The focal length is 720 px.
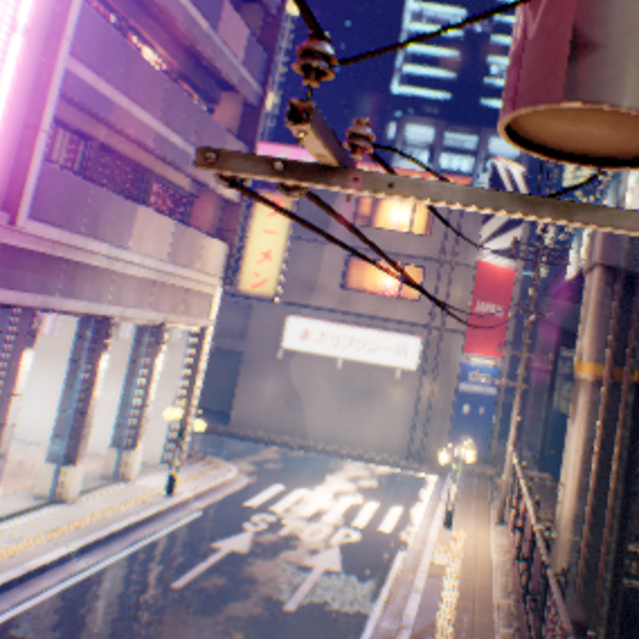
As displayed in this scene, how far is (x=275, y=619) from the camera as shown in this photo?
42.9ft

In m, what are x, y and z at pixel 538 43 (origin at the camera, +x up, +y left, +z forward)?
(1.03, -0.82, 2.50)

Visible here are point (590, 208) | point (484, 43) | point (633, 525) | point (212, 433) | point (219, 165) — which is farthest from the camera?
point (484, 43)

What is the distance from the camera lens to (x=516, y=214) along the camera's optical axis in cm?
272

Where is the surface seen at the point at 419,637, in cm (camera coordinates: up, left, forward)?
(-520, -177, 1240)

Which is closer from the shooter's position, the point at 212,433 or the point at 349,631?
the point at 349,631

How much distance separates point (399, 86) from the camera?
201 feet

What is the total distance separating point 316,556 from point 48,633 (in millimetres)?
6457

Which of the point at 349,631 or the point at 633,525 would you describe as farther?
the point at 633,525

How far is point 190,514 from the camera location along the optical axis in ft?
62.5

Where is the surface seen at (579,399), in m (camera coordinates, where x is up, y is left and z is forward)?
(-2.27, -7.58, 20.16)

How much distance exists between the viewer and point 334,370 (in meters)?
32.8

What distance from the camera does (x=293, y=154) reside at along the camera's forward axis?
33.6 metres

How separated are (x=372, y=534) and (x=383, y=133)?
4762cm

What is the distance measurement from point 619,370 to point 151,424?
1410cm

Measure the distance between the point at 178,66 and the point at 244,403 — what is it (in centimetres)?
1683

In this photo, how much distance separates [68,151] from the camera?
59.6 feet

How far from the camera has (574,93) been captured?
2.36 m

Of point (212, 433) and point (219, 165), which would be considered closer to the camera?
point (219, 165)

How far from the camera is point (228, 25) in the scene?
788 inches

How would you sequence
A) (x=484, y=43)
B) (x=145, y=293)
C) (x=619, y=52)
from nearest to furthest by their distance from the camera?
(x=619, y=52) → (x=145, y=293) → (x=484, y=43)

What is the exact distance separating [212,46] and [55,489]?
11543mm

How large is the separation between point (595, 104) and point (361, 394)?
3044 centimetres
